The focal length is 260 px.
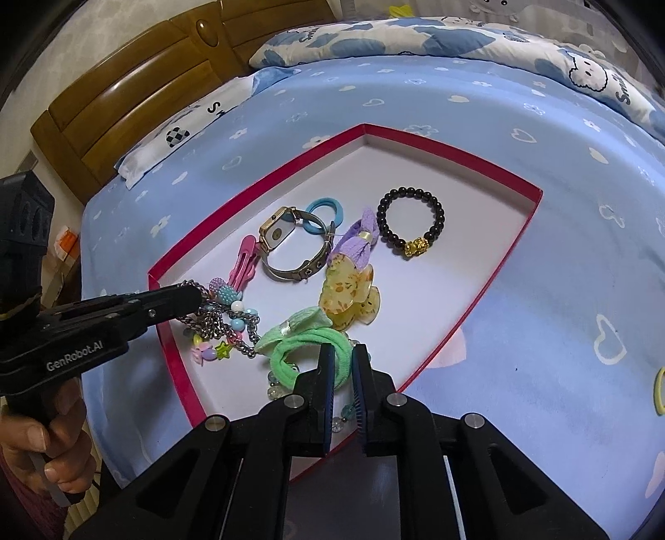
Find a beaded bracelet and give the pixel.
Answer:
(412, 224)

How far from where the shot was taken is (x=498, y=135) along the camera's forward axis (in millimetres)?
234

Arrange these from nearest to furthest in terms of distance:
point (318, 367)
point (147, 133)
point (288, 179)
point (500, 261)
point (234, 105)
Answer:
point (318, 367), point (500, 261), point (288, 179), point (234, 105), point (147, 133)

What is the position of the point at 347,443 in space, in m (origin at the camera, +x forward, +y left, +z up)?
(0.114, -0.005, -0.082)

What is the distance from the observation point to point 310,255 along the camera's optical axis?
0.640 feet

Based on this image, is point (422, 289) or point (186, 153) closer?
point (422, 289)

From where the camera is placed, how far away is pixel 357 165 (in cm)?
25.2

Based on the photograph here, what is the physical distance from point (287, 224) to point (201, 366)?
0.430 feet

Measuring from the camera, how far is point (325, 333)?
0.13m

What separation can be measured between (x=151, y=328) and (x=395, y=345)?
0.703 feet

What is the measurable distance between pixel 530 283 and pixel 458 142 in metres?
0.19

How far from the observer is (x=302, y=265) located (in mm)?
176

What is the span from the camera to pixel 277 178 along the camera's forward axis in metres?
0.24

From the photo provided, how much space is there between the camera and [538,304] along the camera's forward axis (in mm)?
130

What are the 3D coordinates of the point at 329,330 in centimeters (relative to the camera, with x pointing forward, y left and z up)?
(12.7, 0.4, -2.3)

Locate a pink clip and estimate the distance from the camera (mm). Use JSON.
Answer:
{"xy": [245, 262], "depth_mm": 190}

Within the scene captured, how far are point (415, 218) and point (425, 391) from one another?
0.13 metres

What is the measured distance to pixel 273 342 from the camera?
130 mm

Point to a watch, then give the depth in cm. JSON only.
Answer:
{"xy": [291, 245], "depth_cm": 20.6}

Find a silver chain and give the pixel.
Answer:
(225, 328)

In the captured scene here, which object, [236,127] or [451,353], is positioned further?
[236,127]

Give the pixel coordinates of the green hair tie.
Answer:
(308, 351)
